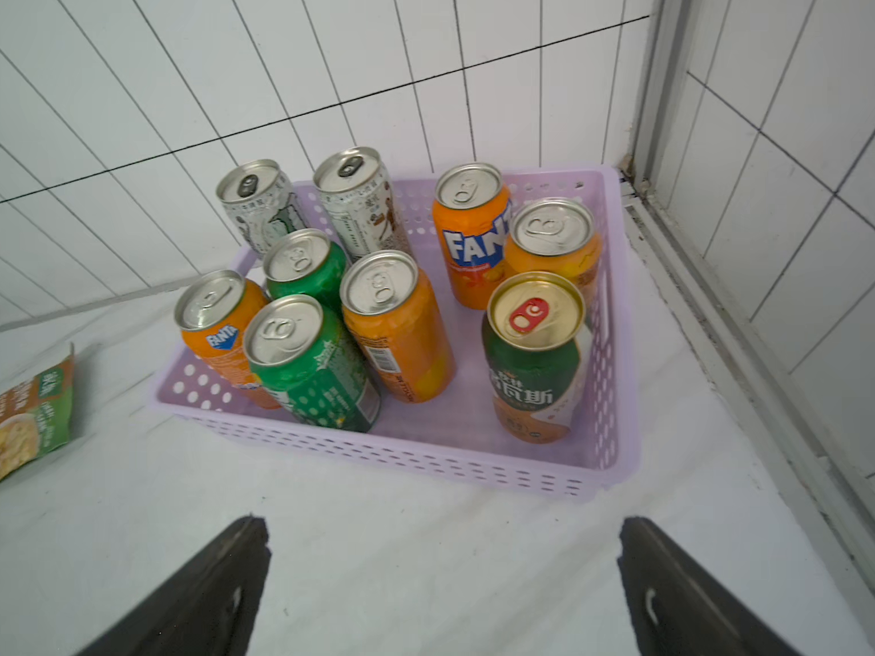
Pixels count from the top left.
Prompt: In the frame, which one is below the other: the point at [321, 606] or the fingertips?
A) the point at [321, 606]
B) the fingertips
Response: A

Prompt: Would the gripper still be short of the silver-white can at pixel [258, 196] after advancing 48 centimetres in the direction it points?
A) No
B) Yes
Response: A

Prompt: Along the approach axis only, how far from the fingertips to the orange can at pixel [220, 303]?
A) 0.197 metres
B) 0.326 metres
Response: A

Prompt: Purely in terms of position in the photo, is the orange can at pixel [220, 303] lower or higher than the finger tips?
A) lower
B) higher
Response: B

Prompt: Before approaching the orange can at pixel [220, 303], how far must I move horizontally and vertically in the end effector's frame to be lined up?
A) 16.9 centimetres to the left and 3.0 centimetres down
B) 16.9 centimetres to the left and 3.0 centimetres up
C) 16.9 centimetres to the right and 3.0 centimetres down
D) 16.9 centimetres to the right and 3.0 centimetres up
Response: A

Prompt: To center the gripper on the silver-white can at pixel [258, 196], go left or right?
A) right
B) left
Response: B

